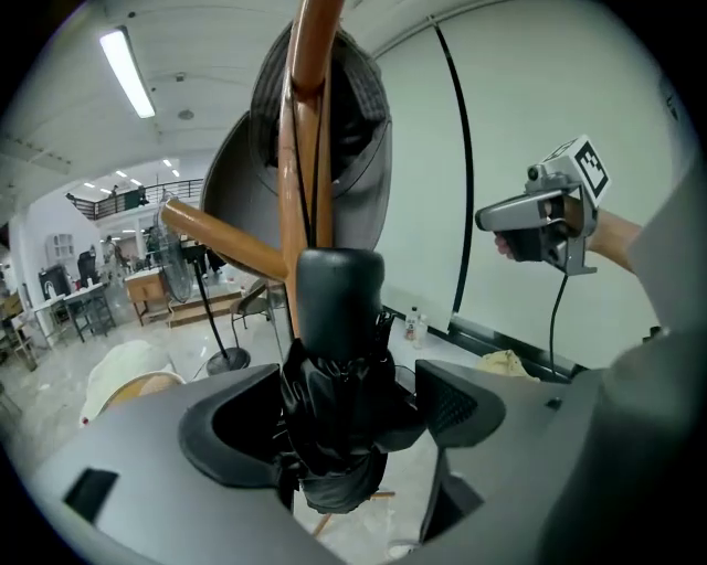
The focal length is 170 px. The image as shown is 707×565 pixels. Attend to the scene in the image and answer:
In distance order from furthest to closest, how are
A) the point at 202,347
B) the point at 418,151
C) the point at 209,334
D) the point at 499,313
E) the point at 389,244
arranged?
the point at 209,334
the point at 202,347
the point at 389,244
the point at 418,151
the point at 499,313

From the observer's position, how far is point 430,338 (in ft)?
3.566

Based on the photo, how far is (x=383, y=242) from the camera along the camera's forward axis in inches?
46.74

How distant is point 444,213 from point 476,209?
171 millimetres

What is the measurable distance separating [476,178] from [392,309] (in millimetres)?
1004

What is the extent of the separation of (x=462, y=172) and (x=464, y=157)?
8.2 cm

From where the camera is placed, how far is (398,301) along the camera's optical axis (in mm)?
1196

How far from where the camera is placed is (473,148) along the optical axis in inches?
22.33

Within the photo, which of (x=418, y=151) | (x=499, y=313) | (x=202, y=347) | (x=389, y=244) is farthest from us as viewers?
(x=202, y=347)

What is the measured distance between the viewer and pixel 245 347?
58.73 inches

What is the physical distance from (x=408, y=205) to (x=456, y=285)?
559mm

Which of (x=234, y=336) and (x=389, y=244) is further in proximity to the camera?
(x=234, y=336)

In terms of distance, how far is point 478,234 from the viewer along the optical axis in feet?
2.219

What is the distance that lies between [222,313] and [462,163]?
3.024 meters

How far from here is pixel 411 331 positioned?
1.033m

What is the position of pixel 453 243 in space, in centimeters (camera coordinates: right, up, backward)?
(53.9, 20.9, -79.2)

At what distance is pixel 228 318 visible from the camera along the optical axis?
1.974 m

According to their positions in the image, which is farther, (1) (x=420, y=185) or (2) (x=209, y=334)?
(2) (x=209, y=334)

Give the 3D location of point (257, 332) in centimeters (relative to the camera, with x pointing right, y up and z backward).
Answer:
(-108.7, -58.3, -174.2)

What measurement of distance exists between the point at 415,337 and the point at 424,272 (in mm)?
419

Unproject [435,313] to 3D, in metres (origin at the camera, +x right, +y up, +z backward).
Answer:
(0.522, -0.195, -0.962)

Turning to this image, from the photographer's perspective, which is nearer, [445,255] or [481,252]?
[481,252]

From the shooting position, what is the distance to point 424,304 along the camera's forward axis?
1.016 metres
